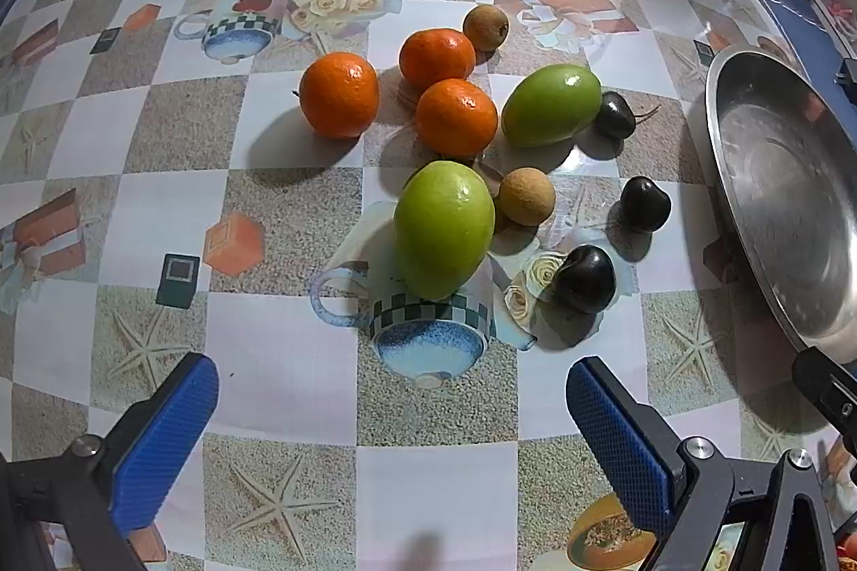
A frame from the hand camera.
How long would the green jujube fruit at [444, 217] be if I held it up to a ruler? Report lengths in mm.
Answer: 53 millimetres
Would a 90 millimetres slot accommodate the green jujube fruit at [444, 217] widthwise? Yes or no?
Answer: Yes
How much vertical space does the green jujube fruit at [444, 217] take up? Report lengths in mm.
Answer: 34 millimetres
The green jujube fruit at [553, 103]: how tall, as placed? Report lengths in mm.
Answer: 32 millimetres
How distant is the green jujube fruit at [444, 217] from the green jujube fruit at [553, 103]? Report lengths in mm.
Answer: 81 millimetres
